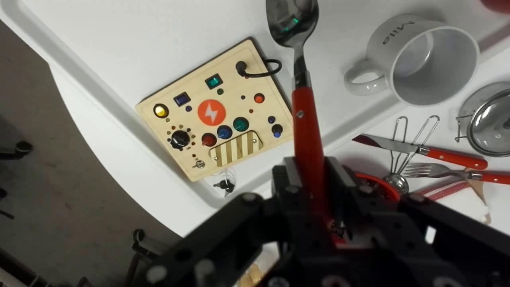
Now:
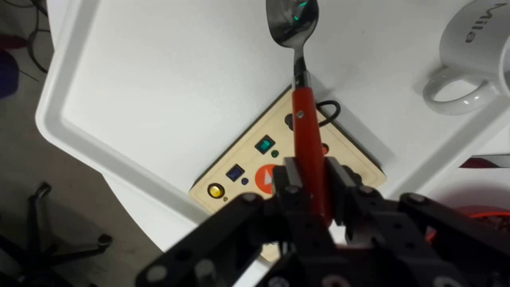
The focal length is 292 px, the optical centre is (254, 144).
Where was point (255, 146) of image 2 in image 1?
[205, 80]
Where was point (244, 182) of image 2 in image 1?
[187, 109]
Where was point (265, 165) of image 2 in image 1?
[209, 99]
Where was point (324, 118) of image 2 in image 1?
[266, 71]
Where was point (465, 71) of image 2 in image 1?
[376, 66]
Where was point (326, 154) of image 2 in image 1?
[261, 103]
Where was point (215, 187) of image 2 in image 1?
[160, 107]
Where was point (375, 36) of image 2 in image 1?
[325, 17]
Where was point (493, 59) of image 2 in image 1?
[390, 60]
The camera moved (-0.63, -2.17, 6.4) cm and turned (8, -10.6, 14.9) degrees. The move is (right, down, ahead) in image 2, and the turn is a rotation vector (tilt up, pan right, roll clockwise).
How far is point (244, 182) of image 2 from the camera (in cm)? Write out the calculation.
Same point in image 1: (187, 109)
Lens distortion: small
With the camera's turn undone = (187, 109) rotated by (-8, 10.6, -14.9) degrees = (240, 161)
Disparity in y = 161 − 182 = -21 px
Pixels from centre = 161 − 144 = 17 px
Depth = (focal length × move down − pixels from centre × move ahead) / disparity = (292 × (-2.17) − 17 × 6.4) / (-21) = (-633.64 − 108.8) / (-21) = -742.44 / (-21) = 35.4 cm
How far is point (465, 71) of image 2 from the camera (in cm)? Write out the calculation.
Same point in image 1: (376, 66)
Lens distortion: small
With the camera's turn undone = (376, 66) rotated by (-8, 10.6, -14.9) degrees = (418, 66)
Disparity in x = 418 − 465 = -47 px
Pixels from centre = 418 − 254 = 164 px
Depth = (focal length × move right − pixels from centre × move ahead) / disparity = (292 × (-0.63) − 164 × 6.4) / (-47) = (-183.96 − 1049.6) / (-47) = -1233.56 / (-47) = 26.2 cm
